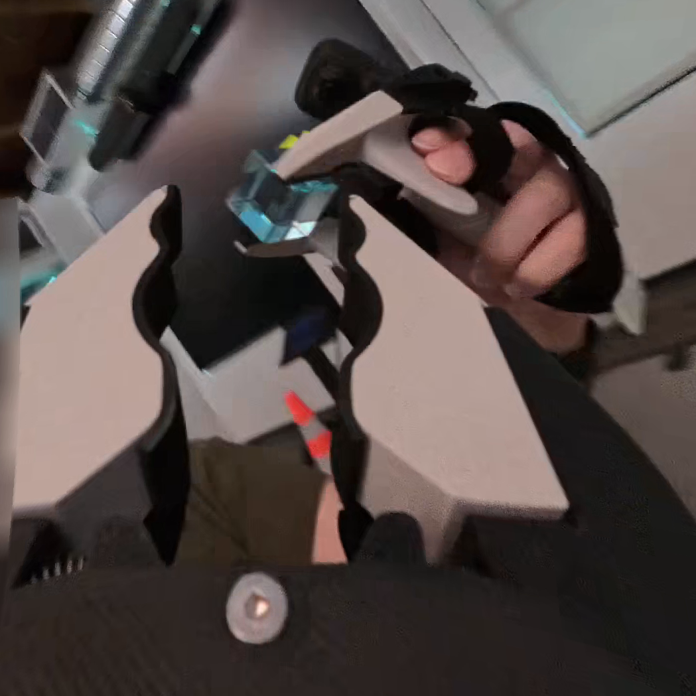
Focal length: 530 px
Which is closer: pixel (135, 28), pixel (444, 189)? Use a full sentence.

Weighing pixel (135, 28) against pixel (444, 189) for camera distance, the nearer is pixel (444, 189).

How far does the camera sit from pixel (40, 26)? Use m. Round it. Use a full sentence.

Along the camera's viewing axis, pixel (40, 26) is 3.0 m out.

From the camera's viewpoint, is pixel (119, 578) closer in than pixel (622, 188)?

Yes

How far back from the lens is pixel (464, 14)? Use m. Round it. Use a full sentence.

The camera is separated from pixel (464, 14) by 2.4 m.

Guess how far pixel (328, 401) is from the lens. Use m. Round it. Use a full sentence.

In this image, the depth of pixel (328, 401) is roughly 3.9 m.

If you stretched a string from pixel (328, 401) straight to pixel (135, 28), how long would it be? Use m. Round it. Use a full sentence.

distance from pixel (328, 401) to pixel (135, 28) is roughly 2.7 m

